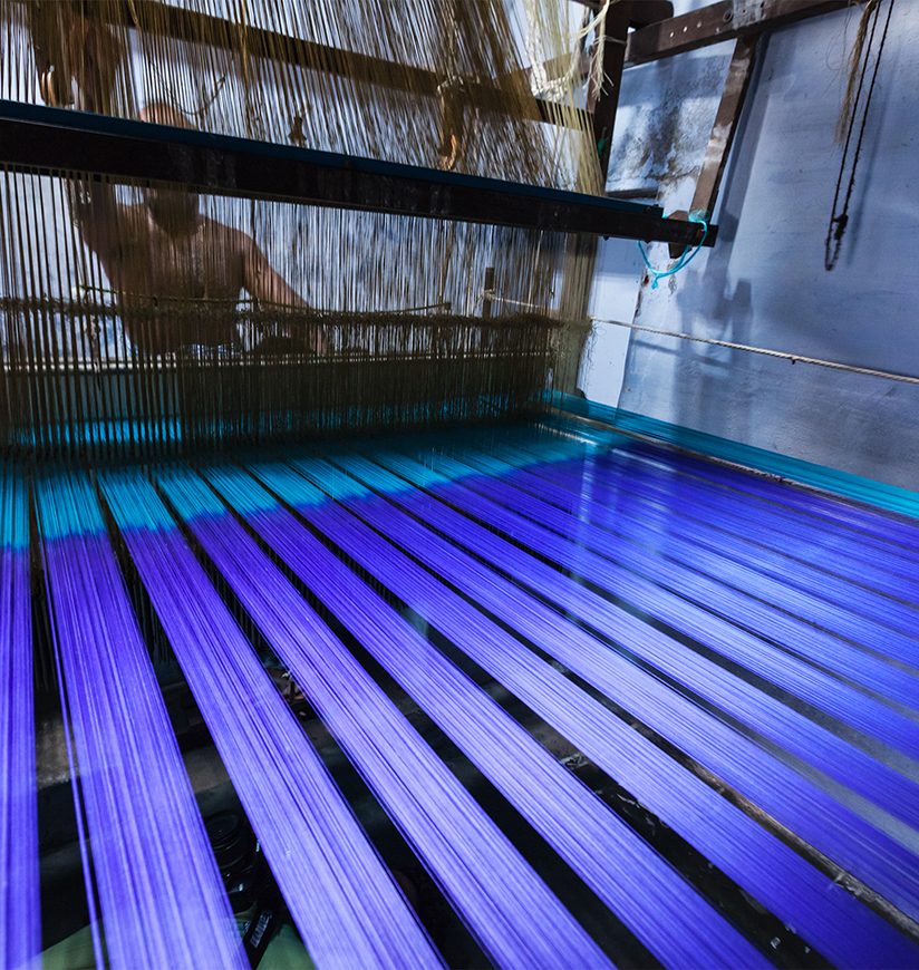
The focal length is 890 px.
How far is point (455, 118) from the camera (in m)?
2.02
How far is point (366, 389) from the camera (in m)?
2.17
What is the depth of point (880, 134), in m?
2.42
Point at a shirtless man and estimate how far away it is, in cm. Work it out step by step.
Pixel: (157, 228)
Opposite edges: (37, 34), (228, 345)
Apparent size = √((228 - 37)² + (345 - 34)²) = 365 px
Actual size ≈ 75.0 cm
Depth = focal length · actual size / apparent size = 890 · 75.0 / 365 = 182.9 cm
